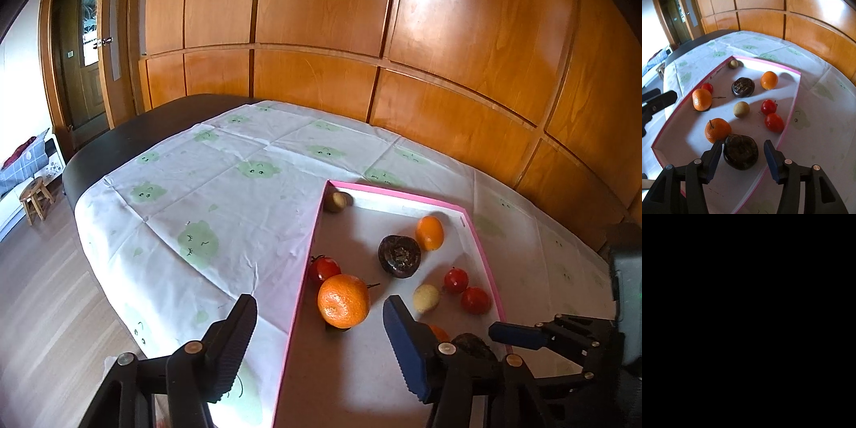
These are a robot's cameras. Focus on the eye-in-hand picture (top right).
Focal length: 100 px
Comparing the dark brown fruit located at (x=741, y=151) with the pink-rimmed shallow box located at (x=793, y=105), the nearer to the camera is the dark brown fruit.
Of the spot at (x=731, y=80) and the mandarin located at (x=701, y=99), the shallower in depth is the mandarin located at (x=701, y=99).
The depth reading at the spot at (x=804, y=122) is 16.3 cm.
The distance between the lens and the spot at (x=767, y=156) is 9.8 cm.
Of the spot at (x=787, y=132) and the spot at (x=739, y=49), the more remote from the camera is the spot at (x=739, y=49).
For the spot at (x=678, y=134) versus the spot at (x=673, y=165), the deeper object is the spot at (x=678, y=134).
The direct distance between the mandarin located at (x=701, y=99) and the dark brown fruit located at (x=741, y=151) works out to 10.9 cm.
